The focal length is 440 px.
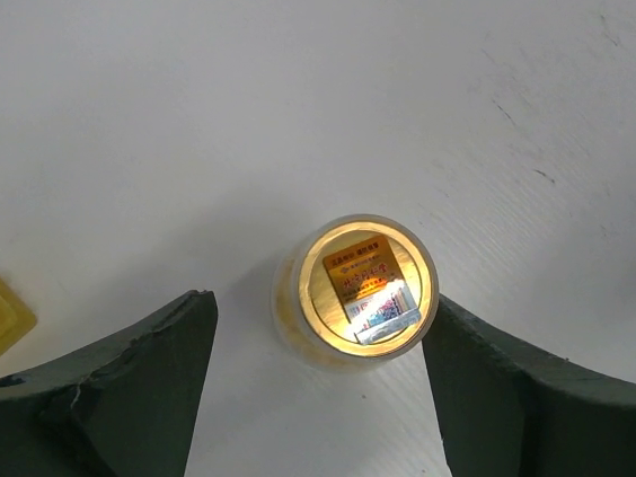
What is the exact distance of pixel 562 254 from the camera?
0.729ft

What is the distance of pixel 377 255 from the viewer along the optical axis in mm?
113

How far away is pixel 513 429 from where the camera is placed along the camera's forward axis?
0.250 feet

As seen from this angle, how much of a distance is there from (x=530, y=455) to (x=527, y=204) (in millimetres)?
180

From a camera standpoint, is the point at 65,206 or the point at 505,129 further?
the point at 505,129

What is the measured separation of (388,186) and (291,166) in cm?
4.9

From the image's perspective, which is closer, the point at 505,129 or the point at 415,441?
the point at 415,441

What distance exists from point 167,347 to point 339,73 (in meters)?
0.17

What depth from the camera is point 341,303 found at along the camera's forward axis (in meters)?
0.11

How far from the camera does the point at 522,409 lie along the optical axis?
73 millimetres

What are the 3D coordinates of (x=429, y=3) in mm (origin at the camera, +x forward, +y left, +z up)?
(246, -62, 130)

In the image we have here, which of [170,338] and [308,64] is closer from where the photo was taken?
[170,338]

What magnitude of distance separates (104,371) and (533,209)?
0.699ft

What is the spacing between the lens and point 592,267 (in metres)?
0.22

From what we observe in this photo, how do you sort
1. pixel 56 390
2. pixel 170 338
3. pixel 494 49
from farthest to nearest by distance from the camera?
1. pixel 494 49
2. pixel 170 338
3. pixel 56 390

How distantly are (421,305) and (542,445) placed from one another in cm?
4.9

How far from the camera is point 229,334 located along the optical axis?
19.7 cm

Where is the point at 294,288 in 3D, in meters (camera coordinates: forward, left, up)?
(0.111, 0.006, -0.013)

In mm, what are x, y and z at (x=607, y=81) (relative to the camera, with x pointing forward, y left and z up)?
(247, -162, 88)

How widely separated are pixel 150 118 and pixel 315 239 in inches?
5.55

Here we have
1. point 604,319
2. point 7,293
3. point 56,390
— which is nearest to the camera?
point 56,390

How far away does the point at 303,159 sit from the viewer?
0.716 feet

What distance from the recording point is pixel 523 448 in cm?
7.2
